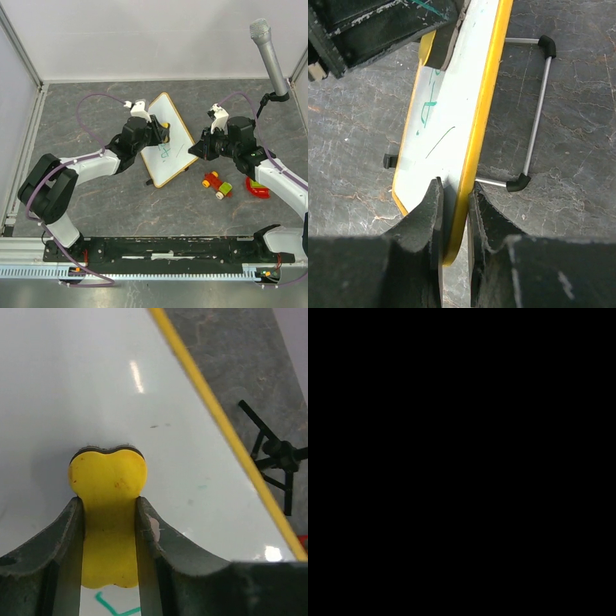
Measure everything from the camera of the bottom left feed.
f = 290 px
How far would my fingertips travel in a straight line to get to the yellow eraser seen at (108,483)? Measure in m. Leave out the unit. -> 0.017
